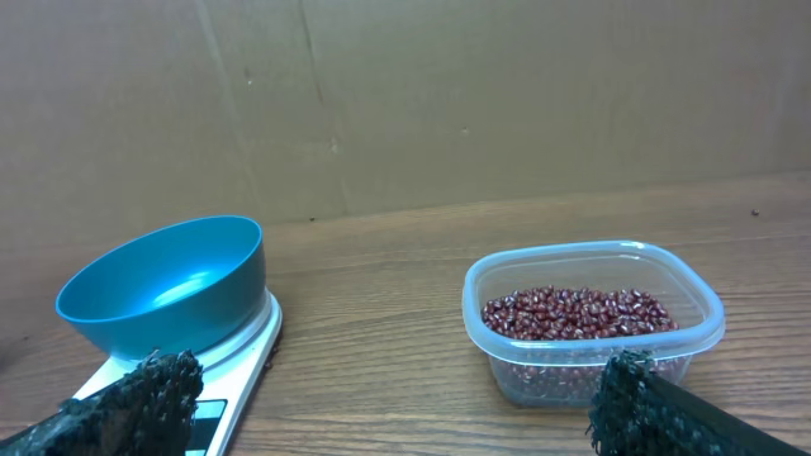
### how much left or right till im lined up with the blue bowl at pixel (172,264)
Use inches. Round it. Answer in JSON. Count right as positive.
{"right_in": -9}

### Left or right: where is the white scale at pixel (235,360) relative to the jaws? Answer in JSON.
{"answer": "left"}

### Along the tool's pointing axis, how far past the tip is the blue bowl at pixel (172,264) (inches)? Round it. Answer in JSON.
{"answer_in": 12}

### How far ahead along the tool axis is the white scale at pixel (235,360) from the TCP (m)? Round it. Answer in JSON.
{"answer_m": 0.20}

